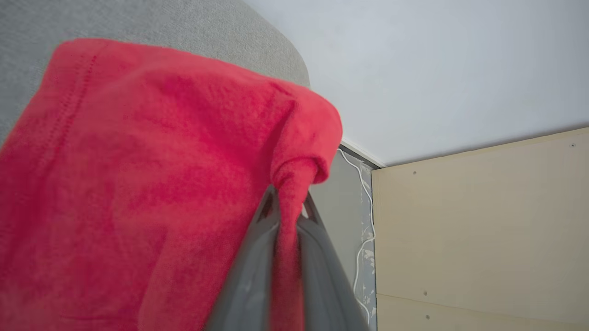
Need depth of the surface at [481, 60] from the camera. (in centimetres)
Around 51.6 centimetres.
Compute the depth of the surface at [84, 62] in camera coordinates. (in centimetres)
Approximately 13.0 centimetres.
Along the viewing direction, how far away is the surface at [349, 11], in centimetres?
The depth is 43.4 centimetres.
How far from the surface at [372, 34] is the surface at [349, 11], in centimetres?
Looks like 8.0 centimetres.
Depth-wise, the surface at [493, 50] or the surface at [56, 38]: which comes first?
The surface at [56, 38] is in front.
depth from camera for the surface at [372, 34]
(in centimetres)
The depth is 48.0 centimetres.
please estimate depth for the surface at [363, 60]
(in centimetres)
Roughly 54.7 centimetres from the viewpoint.
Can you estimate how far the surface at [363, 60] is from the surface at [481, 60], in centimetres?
About 27.5 centimetres, straight-line.
